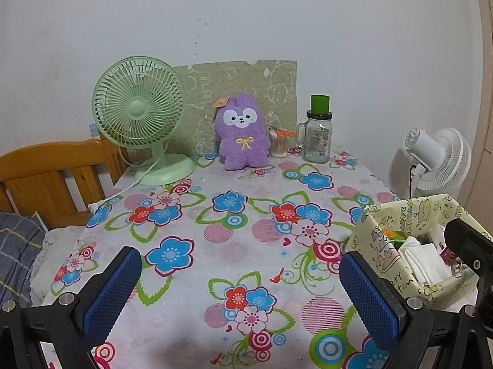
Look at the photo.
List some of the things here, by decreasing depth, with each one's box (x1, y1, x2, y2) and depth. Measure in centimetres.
- cotton swab container: [269, 126, 295, 158], 67.3 cm
- glass mason jar mug: [296, 110, 332, 163], 62.5 cm
- purple plush toy: [214, 93, 270, 171], 62.2 cm
- white cloth: [30, 225, 85, 306], 53.0 cm
- green electric fan: [92, 57, 195, 186], 45.2 cm
- white cloth: [398, 237, 452, 285], 19.9 cm

